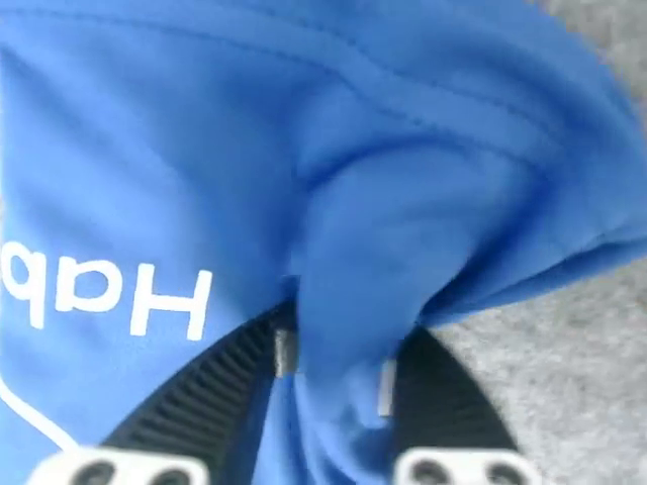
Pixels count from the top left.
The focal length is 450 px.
<question>Quick one: the point at x=210, y=432 nearer the lens than the point at x=538, y=408?
[1] No
[2] Yes</question>
<answer>[2] Yes</answer>
<question>What distance separates the point at x=481, y=347 from the point at x=538, y=408?
[1] 1.3 centimetres
[2] 2.6 centimetres</question>
<answer>[2] 2.6 centimetres</answer>
<question>Can you tell how far the point at x=416, y=401 is from the camera?
[1] 18.8 centimetres
[2] 38.3 centimetres
[3] 9.2 centimetres
[4] 78.2 centimetres</question>
<answer>[3] 9.2 centimetres</answer>
<question>Estimate how far from the lens the point at x=389, y=151 is.
[1] 10.5 centimetres
[2] 14.8 centimetres</question>
<answer>[1] 10.5 centimetres</answer>
<question>Could you check which is nearer to the camera, the point at x=583, y=407 or the point at x=407, y=375?
[1] the point at x=407, y=375
[2] the point at x=583, y=407</question>
<answer>[1] the point at x=407, y=375</answer>
<question>How far would I have to move to get from the point at x=416, y=401 to the point at x=407, y=375 in a straight line?</question>
<answer>0.8 centimetres</answer>
<question>What's the camera depth reading for the point at x=481, y=347?
[1] 7.7 centimetres
[2] 16.3 centimetres
[3] 11.2 centimetres</question>
<answer>[3] 11.2 centimetres</answer>
<question>So how far is the point at x=210, y=432 from the point at x=583, y=407?
[1] 16.1 centimetres
[2] 9.5 centimetres</question>
<answer>[2] 9.5 centimetres</answer>
